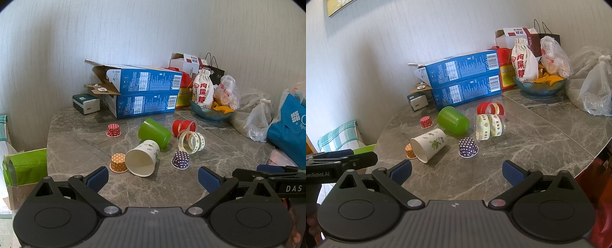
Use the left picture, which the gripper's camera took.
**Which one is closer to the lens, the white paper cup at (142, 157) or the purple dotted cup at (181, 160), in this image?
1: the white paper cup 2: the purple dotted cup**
1

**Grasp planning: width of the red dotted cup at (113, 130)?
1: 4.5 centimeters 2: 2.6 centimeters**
1

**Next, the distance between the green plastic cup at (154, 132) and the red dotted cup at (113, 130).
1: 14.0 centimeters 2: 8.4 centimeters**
1

